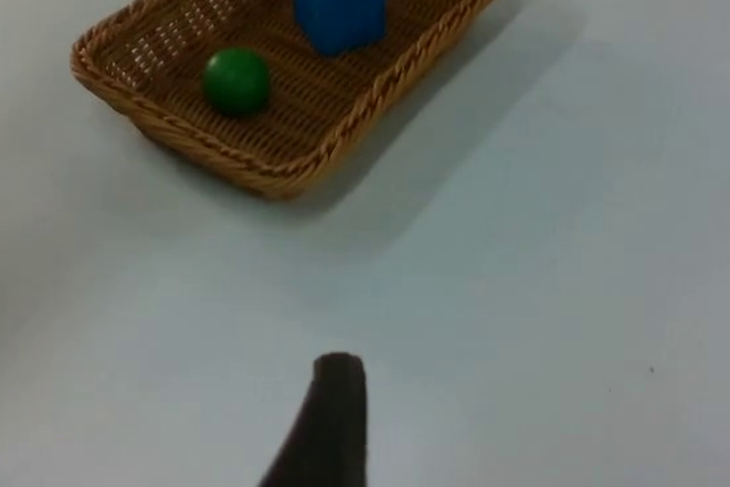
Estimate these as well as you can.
**what is distance of the green ball to the camera
In centimetres, please. Round it. Digits only.**
52

**I'm curious how wide the green ball is. In centimetres, please. Round it. Digits only.**
4

